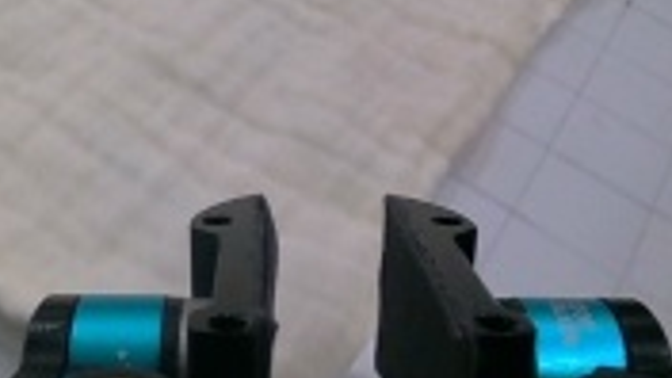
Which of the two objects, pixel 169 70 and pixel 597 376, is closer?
pixel 597 376

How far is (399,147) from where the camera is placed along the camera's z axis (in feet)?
0.554

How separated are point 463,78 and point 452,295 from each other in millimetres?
110

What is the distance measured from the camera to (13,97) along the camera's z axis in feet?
0.499

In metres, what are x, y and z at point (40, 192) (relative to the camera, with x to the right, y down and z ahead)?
(-0.052, 0.001, 0.141)

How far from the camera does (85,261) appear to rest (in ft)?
0.446

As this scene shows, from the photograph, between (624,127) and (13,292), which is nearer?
(13,292)

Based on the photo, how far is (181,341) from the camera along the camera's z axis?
7.8 centimetres

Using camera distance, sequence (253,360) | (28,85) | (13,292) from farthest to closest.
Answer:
(28,85)
(13,292)
(253,360)

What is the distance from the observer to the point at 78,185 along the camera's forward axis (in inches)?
5.69

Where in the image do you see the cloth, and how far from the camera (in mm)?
(162, 17), 173 mm

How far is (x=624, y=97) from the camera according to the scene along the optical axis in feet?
0.638

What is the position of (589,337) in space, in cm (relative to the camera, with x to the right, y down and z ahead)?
(2.4, 1.4, 8.2)

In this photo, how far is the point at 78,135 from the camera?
15.1 centimetres

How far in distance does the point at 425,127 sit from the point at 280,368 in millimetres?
63

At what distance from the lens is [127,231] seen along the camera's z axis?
14.2 centimetres

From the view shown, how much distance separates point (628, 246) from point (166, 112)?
0.094 m

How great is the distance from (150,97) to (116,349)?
0.090m
